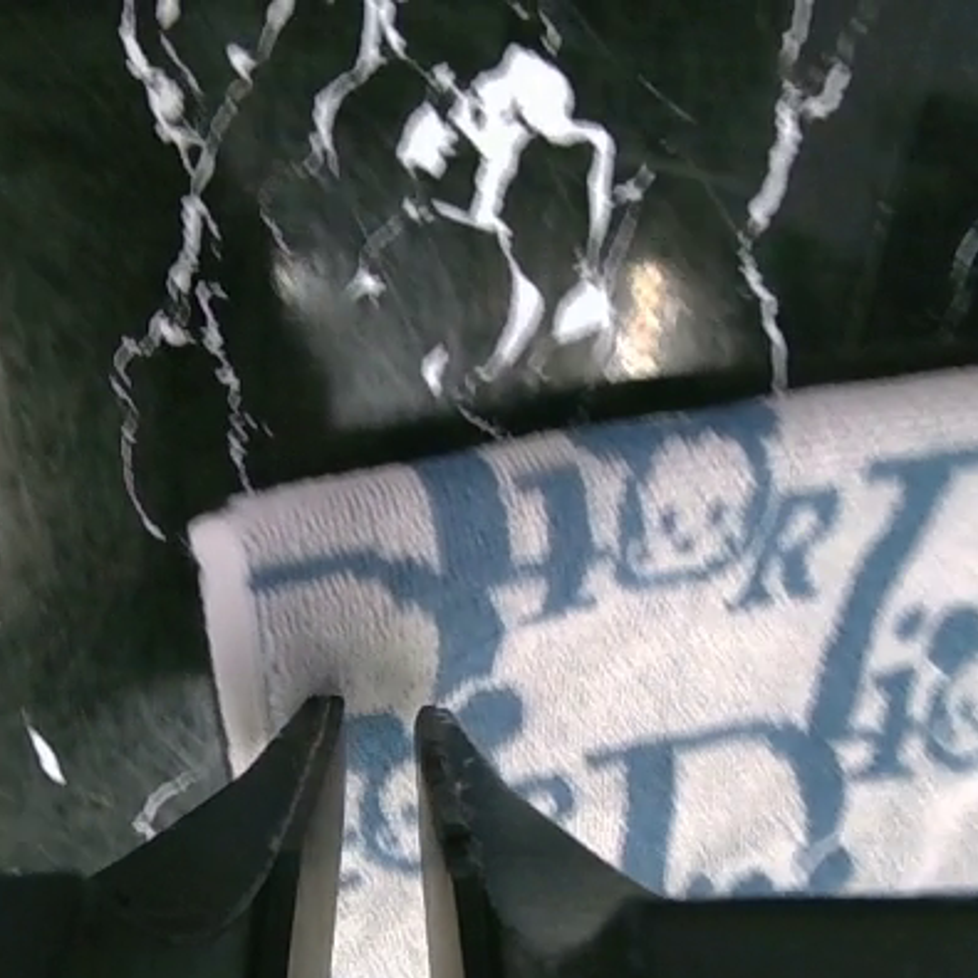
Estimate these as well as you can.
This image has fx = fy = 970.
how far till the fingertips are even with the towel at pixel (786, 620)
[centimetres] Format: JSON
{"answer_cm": 2.4}
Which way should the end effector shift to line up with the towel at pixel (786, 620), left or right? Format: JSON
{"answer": "right"}
